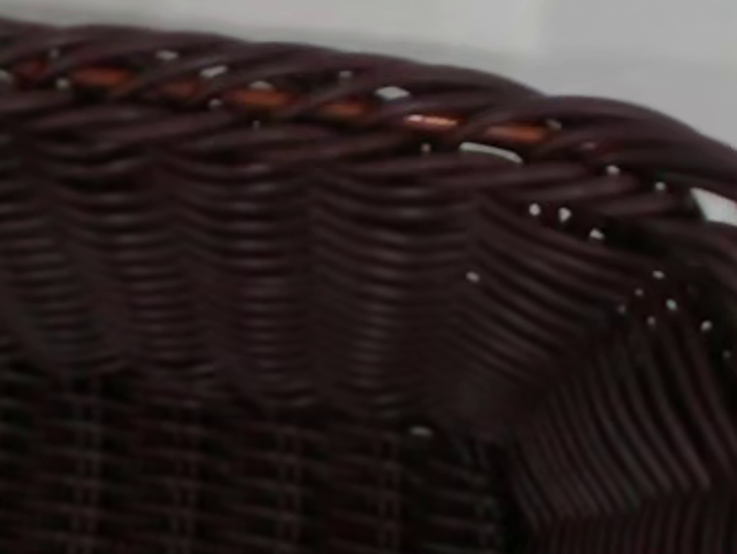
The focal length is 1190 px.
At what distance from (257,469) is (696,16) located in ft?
0.533

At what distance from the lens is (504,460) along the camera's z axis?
294mm

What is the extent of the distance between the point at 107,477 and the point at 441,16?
14.5 cm

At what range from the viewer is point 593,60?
0.312 metres

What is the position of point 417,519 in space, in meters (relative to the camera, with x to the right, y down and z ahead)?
(0.012, 0.059, 0.295)

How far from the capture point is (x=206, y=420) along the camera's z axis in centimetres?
29.8

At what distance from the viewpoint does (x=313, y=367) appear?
283 mm

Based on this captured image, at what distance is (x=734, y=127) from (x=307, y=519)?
0.148 m

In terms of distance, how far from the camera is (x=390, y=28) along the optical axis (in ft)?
1.028

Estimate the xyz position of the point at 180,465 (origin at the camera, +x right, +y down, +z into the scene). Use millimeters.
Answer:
(-46, 47, 296)

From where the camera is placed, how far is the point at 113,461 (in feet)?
0.971

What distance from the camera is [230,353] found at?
11.12 inches

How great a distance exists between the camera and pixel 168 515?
0.294m

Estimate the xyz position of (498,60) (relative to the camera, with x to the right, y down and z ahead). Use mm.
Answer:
(34, -57, 314)

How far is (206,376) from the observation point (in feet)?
0.964

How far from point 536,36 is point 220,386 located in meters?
0.122
